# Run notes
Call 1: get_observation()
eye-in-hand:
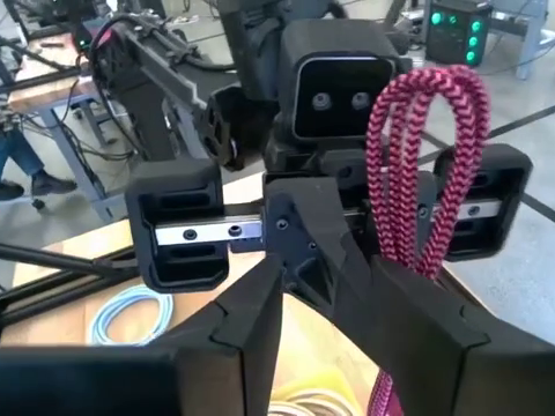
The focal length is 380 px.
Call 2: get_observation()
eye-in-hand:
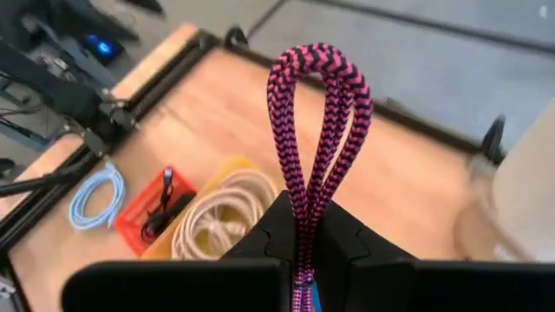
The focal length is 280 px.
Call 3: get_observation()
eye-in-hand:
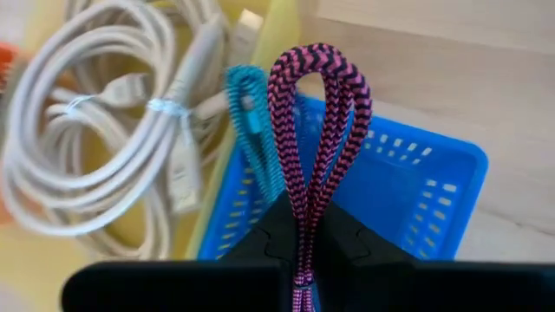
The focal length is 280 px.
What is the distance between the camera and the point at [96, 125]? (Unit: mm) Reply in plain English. Approximately 184 mm.
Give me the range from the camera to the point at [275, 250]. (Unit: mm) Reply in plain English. It's about 62 mm away.
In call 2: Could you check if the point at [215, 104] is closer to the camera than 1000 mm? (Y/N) Y
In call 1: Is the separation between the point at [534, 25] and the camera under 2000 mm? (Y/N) N
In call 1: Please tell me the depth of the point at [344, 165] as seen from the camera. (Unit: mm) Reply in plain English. I'd say 172 mm.
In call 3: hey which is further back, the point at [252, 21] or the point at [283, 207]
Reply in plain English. Farther: the point at [252, 21]
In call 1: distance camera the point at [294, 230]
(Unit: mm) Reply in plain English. The depth is 165 mm.
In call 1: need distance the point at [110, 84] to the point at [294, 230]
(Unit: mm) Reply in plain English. Somewhere around 380 mm.
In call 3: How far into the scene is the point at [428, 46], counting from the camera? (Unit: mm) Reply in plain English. Its depth is about 179 mm.
